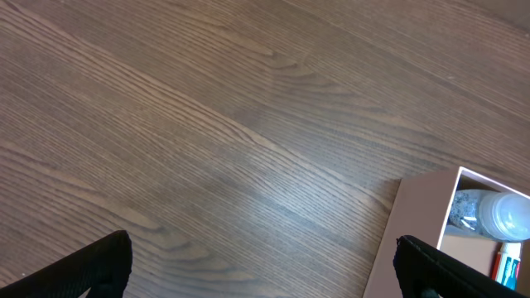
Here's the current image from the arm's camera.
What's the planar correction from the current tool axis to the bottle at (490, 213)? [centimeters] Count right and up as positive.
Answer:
(20.3, -8.6)
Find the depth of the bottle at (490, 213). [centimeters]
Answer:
24.0
